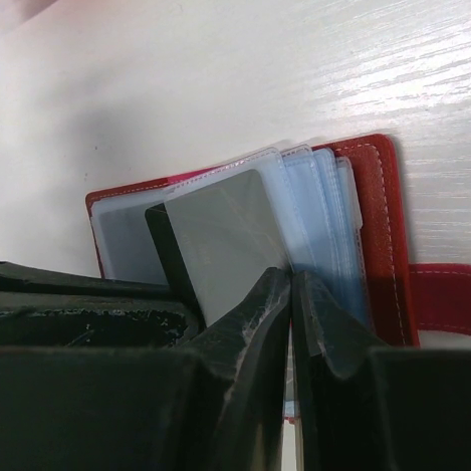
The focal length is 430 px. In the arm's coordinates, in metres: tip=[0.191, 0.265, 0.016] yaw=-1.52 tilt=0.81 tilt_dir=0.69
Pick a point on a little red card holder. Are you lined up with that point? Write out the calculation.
Little red card holder: at (428, 295)
Going straight down, the gripper lands at: (291, 281)
Offset right in the image ≈ 0.045 m
Offset up in the image ≈ 0.004 m
Image right, in the arm's axes = (cos(yaw), sin(yaw)) = (cos(-1.52), sin(-1.52)) = (0.051, -0.999)
Image up, in the arm's axes = (-sin(yaw), cos(yaw)) = (0.999, 0.051)
Move = offset right * image right + offset up * image up = 0.045 * (0.051, -0.999) + 0.004 * (0.999, 0.051) = (0.006, -0.045) m
Goal = tip + move = (0.191, 0.265) + (0.006, -0.045) = (0.197, 0.220) m
Distance to move = sqrt(0.006^2 + (-0.045)^2) = 0.045 m
Lined up (within 0.02 m)? 0.045 >= 0.02, so no
